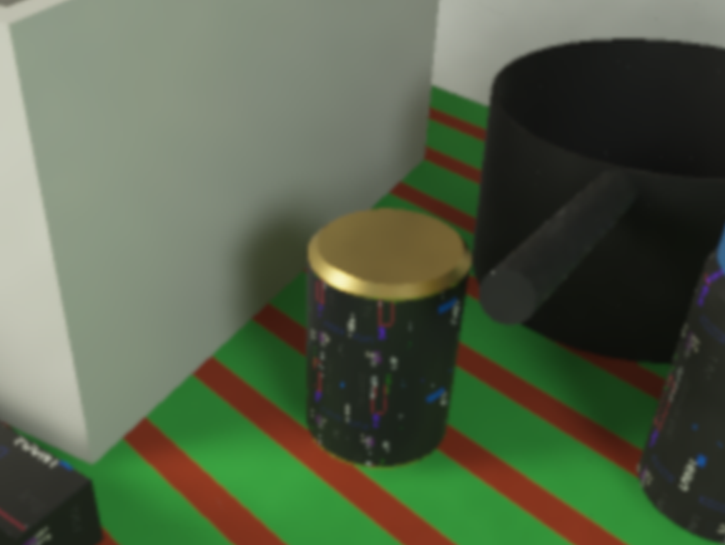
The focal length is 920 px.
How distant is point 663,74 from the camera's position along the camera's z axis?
25.72 inches

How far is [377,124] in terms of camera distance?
2.142ft

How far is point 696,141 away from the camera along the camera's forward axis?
0.664 m

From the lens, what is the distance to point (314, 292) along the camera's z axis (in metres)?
0.421

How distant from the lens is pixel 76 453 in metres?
0.452

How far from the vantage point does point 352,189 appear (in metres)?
0.646

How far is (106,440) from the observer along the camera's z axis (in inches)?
17.94
